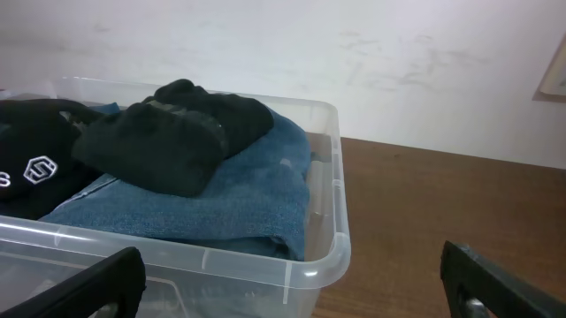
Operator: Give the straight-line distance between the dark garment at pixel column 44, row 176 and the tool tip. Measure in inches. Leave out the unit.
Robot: 9
